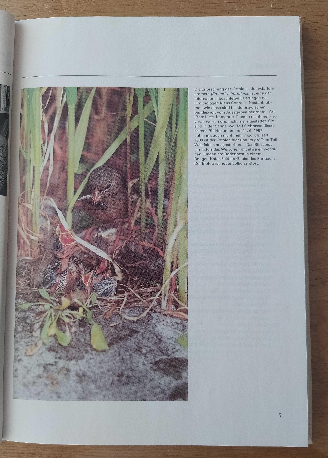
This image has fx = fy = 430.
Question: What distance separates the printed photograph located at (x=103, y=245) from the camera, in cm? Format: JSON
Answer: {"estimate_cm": 30.1}

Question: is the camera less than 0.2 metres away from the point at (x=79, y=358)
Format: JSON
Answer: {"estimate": false}

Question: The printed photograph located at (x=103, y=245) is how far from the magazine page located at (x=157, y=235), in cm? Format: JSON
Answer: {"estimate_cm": 3.9}

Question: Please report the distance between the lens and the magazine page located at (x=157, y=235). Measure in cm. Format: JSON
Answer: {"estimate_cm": 30.1}

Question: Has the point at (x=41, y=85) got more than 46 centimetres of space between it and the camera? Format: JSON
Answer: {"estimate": false}

